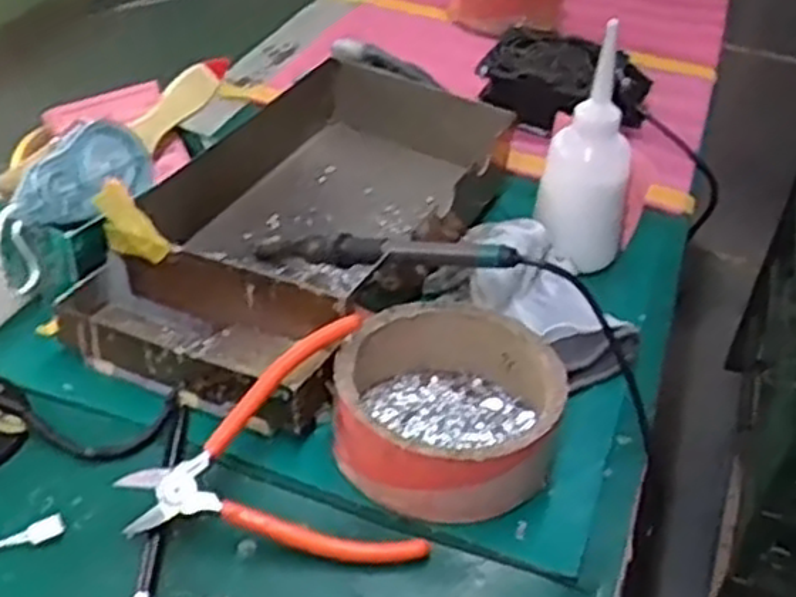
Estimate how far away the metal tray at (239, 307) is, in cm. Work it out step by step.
Endpoints: (408, 79), (159, 391)
Physical span: about 27.3 cm
Span in pixels = sqrt((408 - 159)^2 + (391 - 79)^2) = 399 px
Focal length: about 940 px
Depth = focal length * physical span / span in pixels = 940 * 27.3 / 399 = 64.3 cm
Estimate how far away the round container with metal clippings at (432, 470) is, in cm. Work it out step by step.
Endpoints: (333, 404), (566, 404)
Physical span: about 12.9 cm
Span in pixels = 566 - 333 = 233 px
Depth = focal length * physical span / span in pixels = 940 * 12.9 / 233 = 52.0 cm
